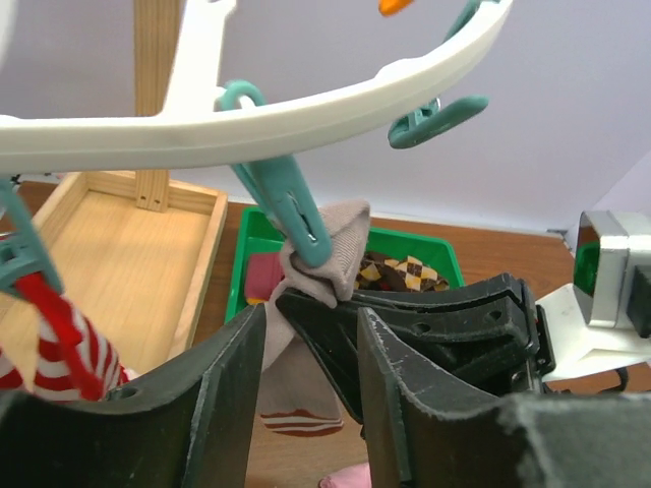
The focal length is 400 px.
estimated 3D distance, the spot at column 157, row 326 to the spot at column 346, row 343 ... 39.3 centimetres
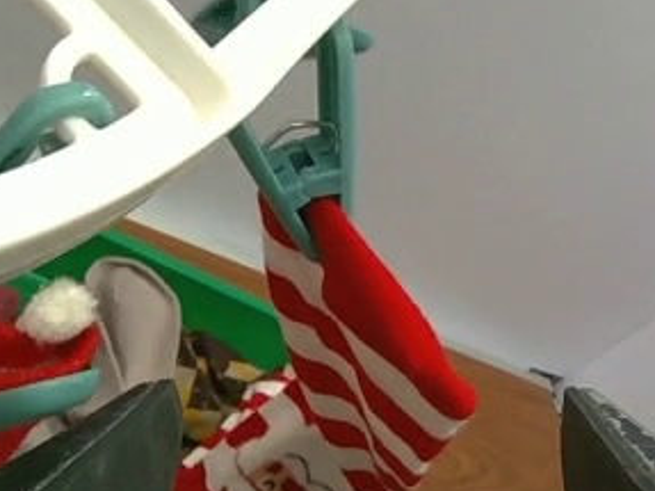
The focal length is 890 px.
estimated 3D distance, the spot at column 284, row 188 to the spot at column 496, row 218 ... 68.2 centimetres
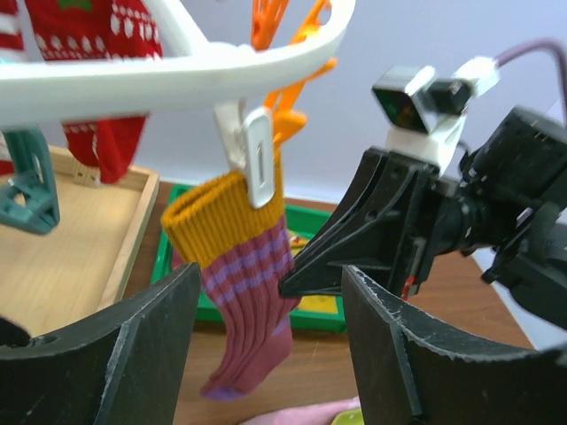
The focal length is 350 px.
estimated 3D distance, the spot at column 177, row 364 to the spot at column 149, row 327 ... 3.2 centimetres
